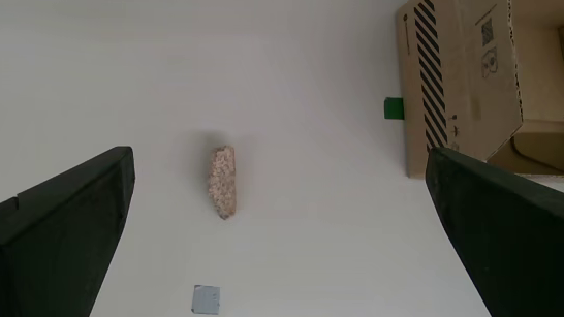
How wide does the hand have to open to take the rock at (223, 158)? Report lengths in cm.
around 2.5cm
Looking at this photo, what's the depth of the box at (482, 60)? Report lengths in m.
around 0.335m
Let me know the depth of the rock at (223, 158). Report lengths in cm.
around 37.9cm
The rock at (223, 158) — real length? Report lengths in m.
around 0.068m
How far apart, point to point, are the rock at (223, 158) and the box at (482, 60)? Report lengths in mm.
around 238mm
